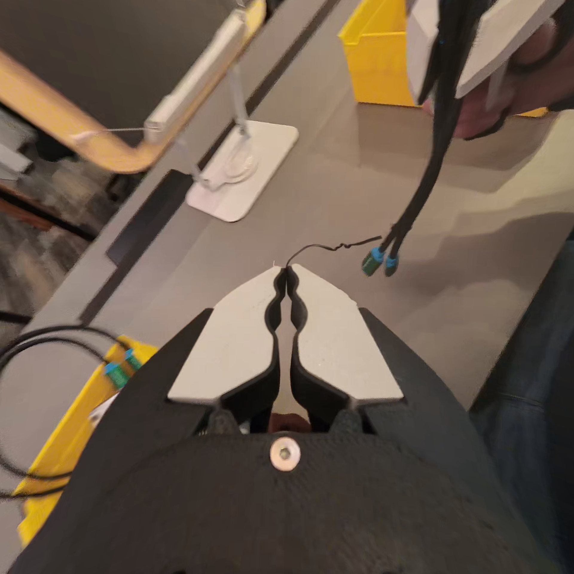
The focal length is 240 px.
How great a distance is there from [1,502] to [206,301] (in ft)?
1.66

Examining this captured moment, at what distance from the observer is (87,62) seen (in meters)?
0.28

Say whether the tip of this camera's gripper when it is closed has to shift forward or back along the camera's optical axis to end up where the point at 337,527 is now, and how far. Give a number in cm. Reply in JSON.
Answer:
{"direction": "back", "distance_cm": 10.3}

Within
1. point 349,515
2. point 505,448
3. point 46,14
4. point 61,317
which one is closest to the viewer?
point 349,515

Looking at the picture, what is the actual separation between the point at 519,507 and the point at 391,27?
68.1 cm

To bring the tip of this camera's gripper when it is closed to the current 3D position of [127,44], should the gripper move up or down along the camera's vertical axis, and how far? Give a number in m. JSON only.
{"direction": "up", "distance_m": 0.284}

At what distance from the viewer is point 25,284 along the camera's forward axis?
6.496 feet

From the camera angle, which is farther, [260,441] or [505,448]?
[505,448]

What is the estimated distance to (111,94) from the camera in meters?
0.29

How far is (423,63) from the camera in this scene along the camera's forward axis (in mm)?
113

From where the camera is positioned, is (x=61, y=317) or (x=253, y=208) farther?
(x=61, y=317)

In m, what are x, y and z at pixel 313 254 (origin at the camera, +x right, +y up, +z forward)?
(0.039, 0.049, 0.363)

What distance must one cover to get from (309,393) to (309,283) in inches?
2.01

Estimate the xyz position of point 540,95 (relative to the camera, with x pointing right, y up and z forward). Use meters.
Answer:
(0.188, 0.142, 0.179)

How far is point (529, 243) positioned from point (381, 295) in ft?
0.55

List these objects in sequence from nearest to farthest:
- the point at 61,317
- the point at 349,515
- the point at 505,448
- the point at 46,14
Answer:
1. the point at 349,515
2. the point at 505,448
3. the point at 46,14
4. the point at 61,317

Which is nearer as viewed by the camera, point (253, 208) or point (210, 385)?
point (210, 385)

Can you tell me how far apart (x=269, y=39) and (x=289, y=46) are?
91 mm

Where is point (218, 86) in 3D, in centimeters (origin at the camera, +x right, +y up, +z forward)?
(-17.7, 51.9, 62.3)

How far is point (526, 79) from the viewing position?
171 mm

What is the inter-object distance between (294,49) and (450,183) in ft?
1.71

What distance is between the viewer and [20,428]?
45.9 centimetres

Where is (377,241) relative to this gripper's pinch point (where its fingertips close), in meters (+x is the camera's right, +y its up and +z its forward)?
(0.125, 0.052, 0.192)

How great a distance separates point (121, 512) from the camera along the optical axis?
0.04m

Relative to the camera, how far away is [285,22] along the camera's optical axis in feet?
2.02

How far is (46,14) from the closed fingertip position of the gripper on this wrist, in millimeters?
422

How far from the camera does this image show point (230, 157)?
1.623 ft
